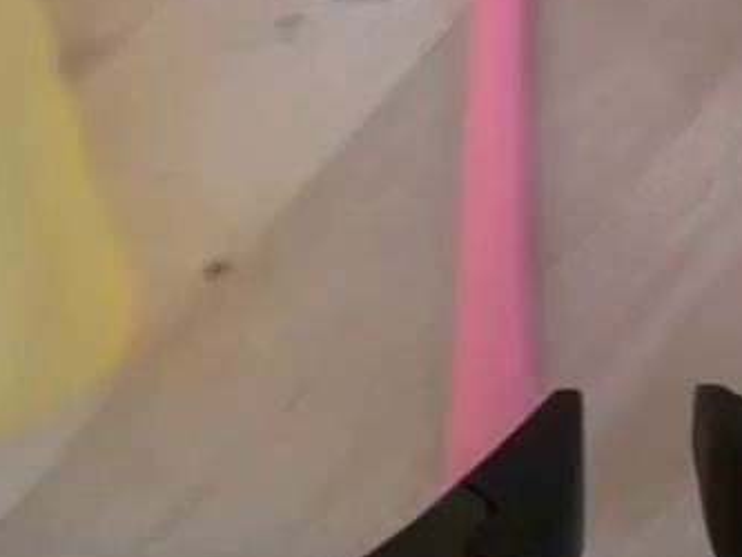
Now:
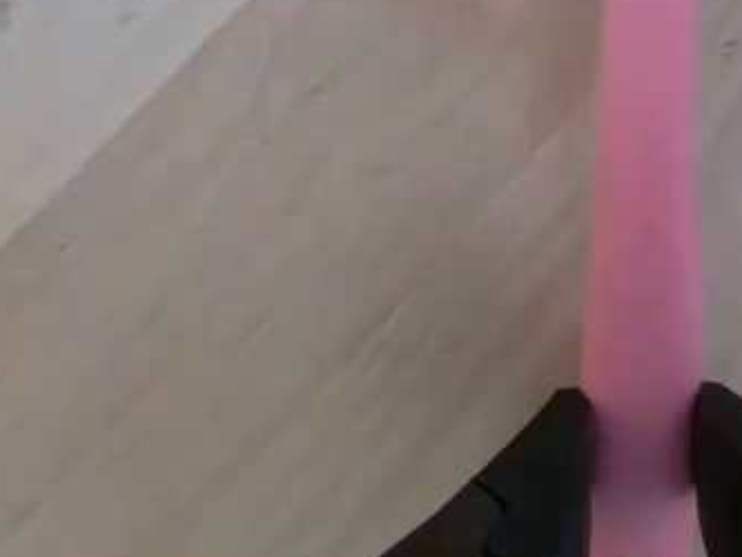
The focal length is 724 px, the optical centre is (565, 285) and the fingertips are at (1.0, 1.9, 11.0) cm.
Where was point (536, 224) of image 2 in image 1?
[687, 190]
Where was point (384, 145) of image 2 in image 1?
[570, 117]
